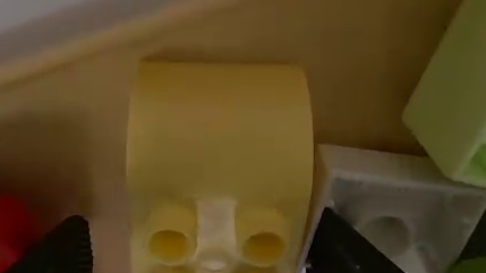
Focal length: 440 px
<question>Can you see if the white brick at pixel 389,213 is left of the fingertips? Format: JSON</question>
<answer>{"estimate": false}</answer>
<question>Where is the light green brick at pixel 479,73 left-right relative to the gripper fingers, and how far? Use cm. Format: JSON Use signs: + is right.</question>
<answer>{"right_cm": 4.7}</answer>
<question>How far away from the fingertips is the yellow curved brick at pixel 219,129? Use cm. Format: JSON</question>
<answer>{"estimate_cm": 3.1}</answer>
